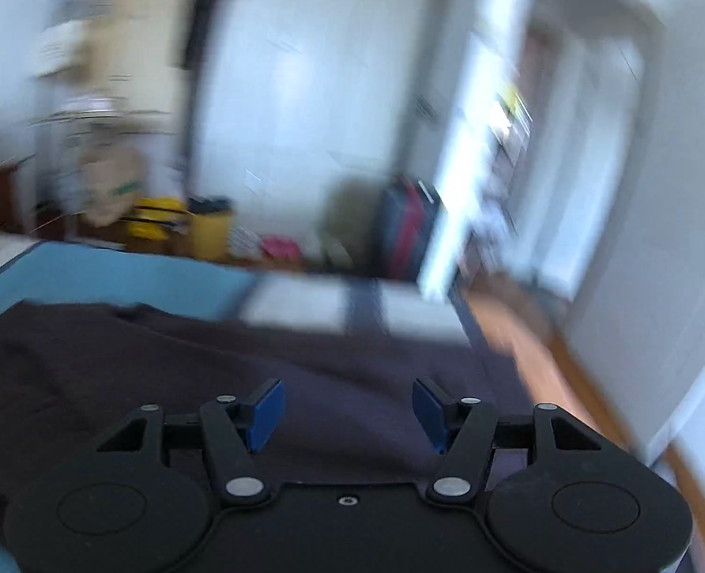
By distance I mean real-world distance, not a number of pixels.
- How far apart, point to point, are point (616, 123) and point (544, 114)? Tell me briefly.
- I get 0.60 m.
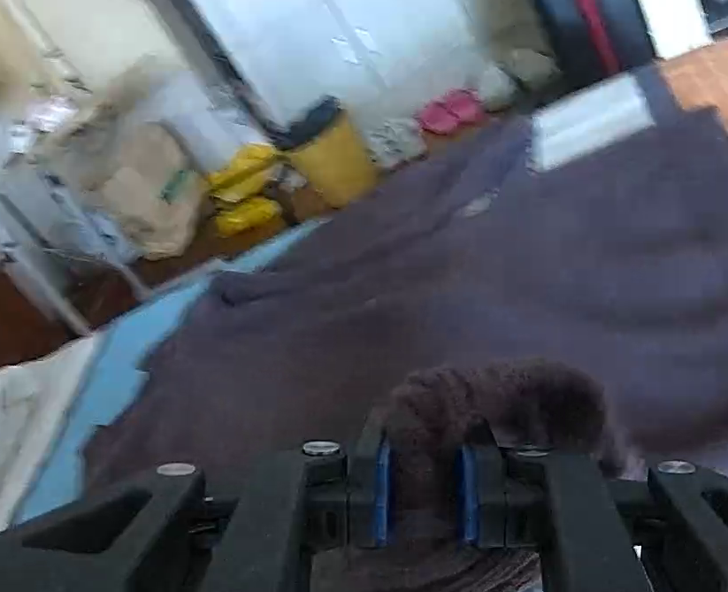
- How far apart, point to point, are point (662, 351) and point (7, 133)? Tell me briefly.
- I get 2.49 m.
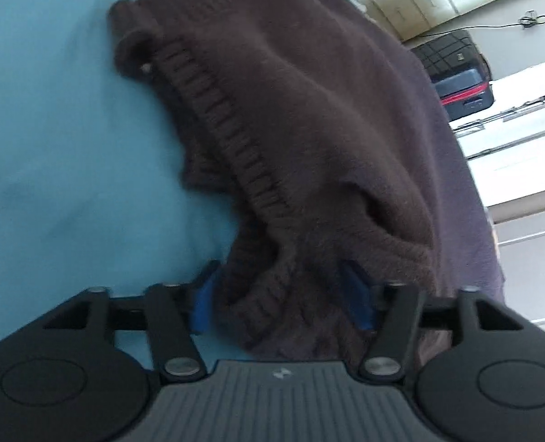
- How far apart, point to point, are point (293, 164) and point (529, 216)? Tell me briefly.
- I get 2.18 m.
